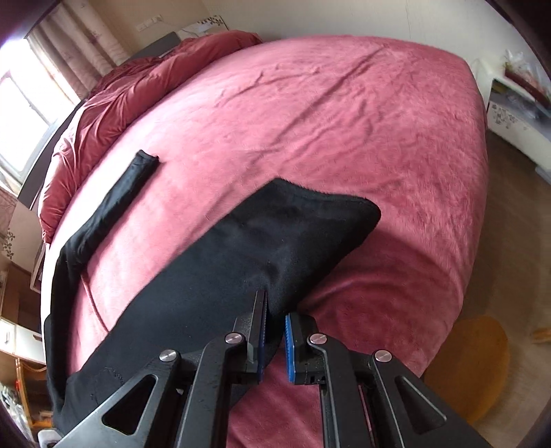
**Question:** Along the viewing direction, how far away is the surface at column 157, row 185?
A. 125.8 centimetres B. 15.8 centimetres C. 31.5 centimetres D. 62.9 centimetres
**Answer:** C

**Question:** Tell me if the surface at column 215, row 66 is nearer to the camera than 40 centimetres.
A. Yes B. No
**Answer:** B

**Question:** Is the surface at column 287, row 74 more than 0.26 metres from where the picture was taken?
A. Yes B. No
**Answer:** A

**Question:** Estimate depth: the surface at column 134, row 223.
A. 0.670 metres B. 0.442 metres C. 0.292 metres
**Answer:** C

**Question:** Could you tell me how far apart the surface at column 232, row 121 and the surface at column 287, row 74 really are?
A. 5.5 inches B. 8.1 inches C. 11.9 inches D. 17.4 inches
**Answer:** B

